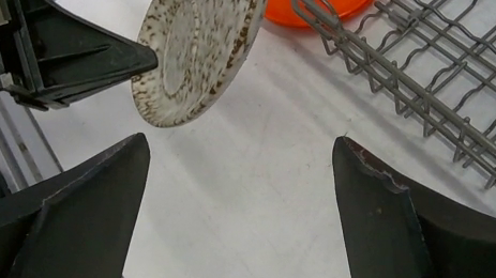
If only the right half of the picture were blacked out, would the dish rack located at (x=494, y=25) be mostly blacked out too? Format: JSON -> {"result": "yes"}
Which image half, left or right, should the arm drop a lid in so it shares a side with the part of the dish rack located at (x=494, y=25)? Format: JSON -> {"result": "right"}
